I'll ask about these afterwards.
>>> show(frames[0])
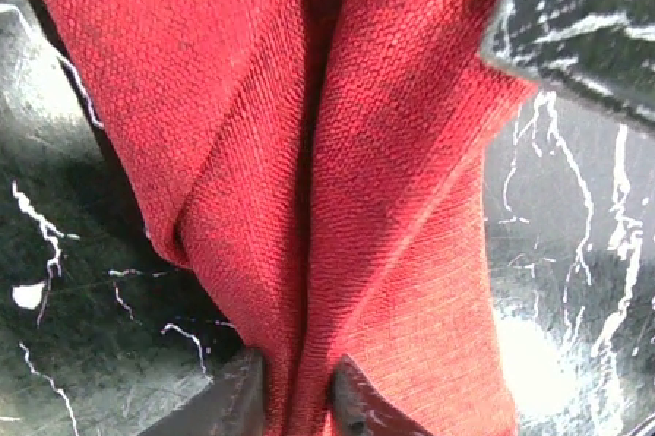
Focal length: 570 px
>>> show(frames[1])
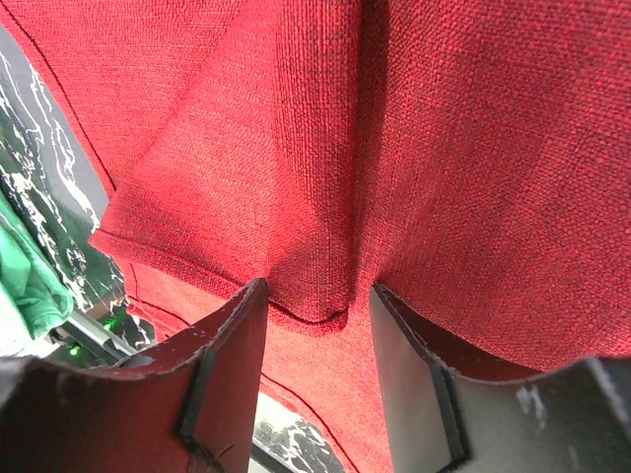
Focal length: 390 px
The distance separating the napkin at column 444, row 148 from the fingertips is 7 cm.
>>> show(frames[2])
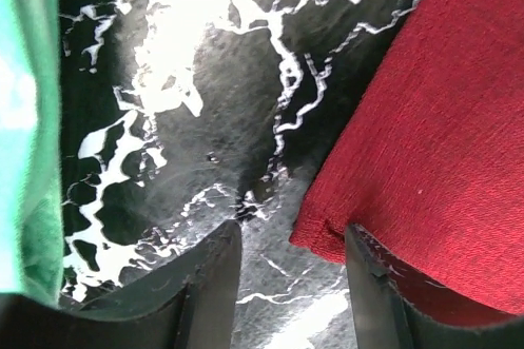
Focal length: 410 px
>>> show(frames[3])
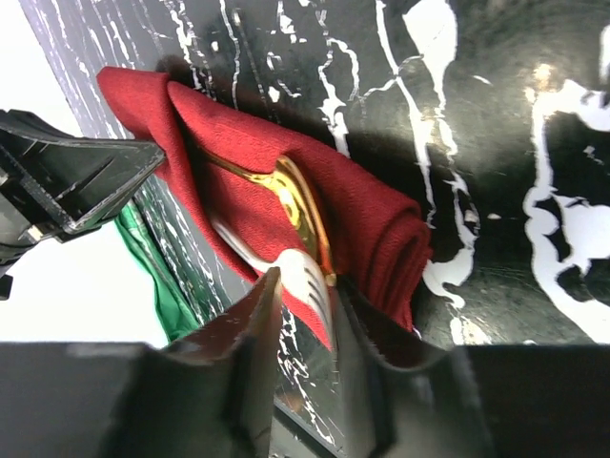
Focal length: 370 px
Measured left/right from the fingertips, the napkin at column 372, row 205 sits 2 cm right.
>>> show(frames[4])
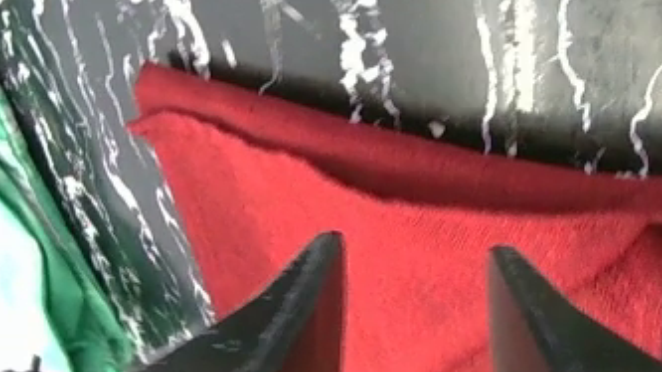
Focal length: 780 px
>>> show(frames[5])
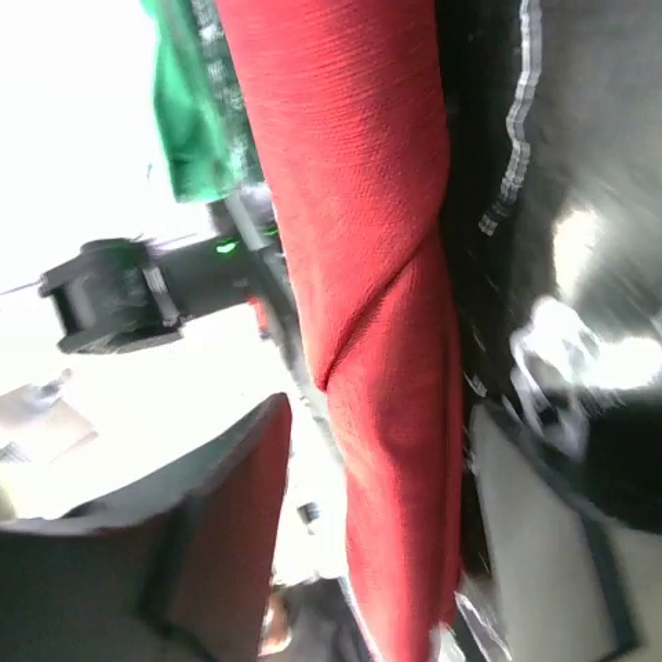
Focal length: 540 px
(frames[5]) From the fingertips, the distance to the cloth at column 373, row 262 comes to 5 cm.
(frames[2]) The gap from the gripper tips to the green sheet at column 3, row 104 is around 10 cm.
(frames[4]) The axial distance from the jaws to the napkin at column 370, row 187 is 7 cm.
